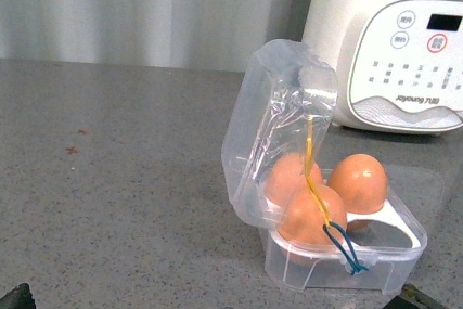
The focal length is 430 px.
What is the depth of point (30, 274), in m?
0.278
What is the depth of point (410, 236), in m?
0.273
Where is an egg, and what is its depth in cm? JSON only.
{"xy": [277, 187], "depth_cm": 25.1}
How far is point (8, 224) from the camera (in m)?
0.324
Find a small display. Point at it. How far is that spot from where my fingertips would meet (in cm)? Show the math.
Where the fingertips would meet: pixel (209, 300), depth ~ 10.2 cm
Small display: pixel (440, 23), depth ~ 42.7 cm
Ahead = object depth - fingertip depth = 42.7 - 10.2 = 32.5 cm
Right of the fingertips ~ 25.9 cm
Down from the fingertips ~ -20.7 cm
Distance = sqrt(ahead**2 + right**2 + down**2) = sqrt(32.5**2 + 25.9**2 + (-20.7)**2) = 46.4 cm
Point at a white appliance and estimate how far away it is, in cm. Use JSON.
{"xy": [412, 21], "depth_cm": 42.9}
